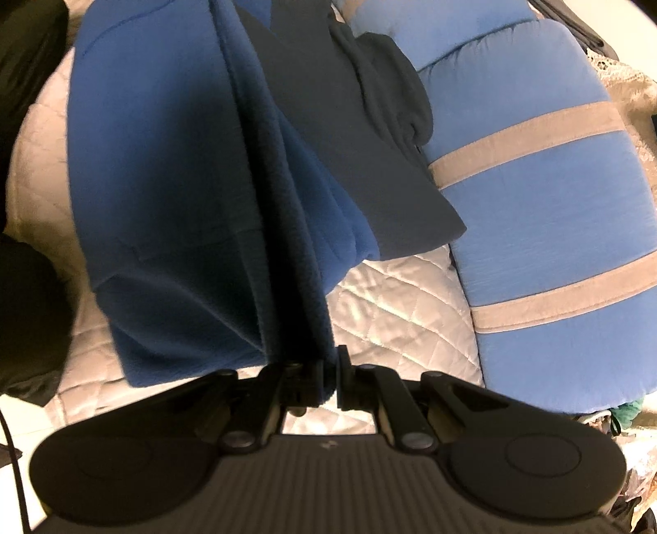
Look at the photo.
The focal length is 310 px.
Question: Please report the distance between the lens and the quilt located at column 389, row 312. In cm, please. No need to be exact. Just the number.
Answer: 37

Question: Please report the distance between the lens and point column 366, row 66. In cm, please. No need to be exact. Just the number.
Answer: 37

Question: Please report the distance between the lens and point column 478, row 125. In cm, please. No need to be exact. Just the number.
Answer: 35

